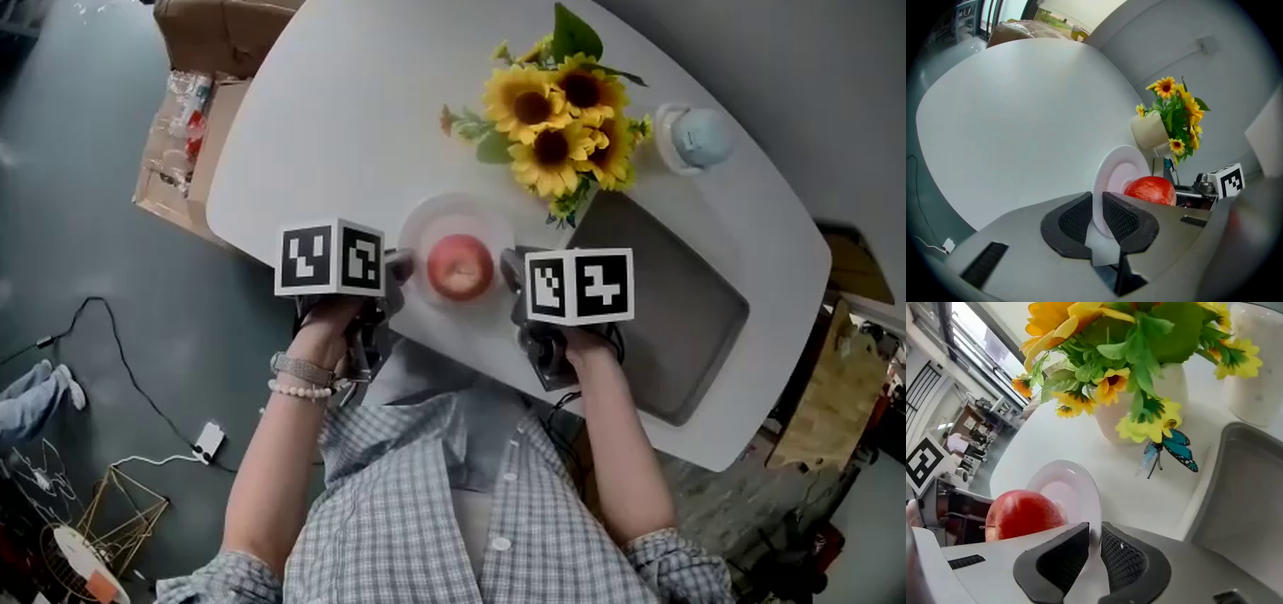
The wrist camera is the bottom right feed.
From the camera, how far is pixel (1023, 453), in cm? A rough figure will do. approximately 28 centimeters
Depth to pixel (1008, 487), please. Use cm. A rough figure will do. approximately 24 centimeters
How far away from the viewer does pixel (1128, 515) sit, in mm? approximately 106 millimeters
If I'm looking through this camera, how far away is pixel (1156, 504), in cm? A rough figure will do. approximately 10 centimeters
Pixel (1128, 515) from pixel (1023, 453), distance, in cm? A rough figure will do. approximately 28 centimeters
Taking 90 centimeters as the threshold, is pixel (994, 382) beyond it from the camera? yes
